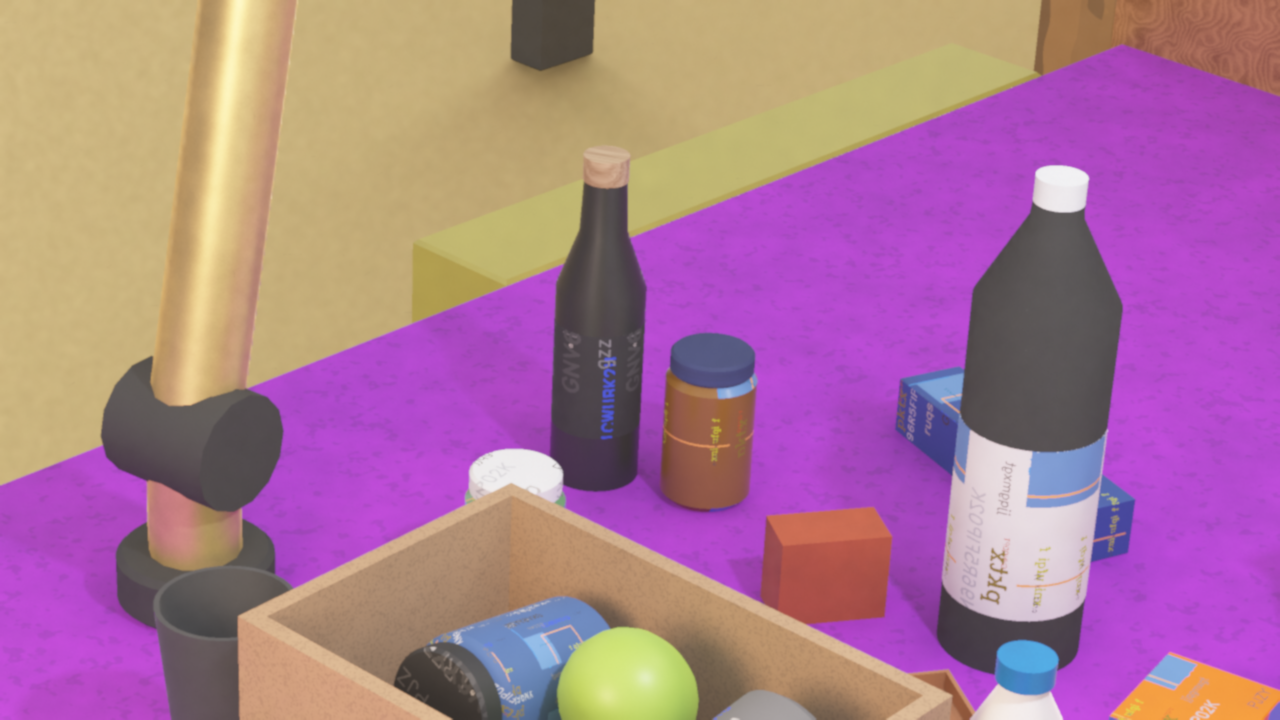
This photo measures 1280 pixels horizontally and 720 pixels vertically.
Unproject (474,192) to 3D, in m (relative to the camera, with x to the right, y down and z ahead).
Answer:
(-0.256, -0.259, 4.551)

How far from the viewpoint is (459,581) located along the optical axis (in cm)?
160.1

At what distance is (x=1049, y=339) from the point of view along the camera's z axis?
1.683 metres

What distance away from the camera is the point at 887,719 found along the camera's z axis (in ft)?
4.691

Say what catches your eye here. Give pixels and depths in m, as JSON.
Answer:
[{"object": "jar", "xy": [708, 422], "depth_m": 1.913}, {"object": "block", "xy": [826, 565], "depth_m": 1.812}]

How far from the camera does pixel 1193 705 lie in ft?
5.614

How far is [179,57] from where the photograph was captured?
5.008 meters

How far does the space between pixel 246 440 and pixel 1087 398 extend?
1.630 ft

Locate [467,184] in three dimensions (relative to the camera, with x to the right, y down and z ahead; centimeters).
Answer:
(-26.8, -27.3, 457.7)

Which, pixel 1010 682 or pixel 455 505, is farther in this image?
pixel 455 505

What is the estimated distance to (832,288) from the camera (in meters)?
2.272

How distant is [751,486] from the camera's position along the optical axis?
198.4 centimetres

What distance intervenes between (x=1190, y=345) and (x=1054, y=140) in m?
0.401

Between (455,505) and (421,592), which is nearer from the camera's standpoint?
(421,592)

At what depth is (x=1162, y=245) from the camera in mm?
2373

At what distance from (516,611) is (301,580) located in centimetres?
33.8

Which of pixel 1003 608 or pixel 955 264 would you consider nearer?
pixel 1003 608

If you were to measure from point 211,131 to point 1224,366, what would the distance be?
846 millimetres
